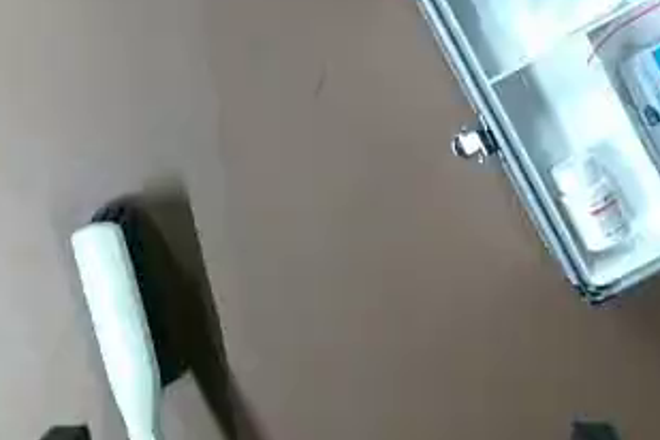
(1) The small white bottle @ (588, 191) is the target. Which way does the white brush @ (99, 244) have to move in the image to reach it, right or left?
Solution: right
(2) Is the small white bottle @ (588, 191) too wide for a 65 millimeters grip?
Solution: no
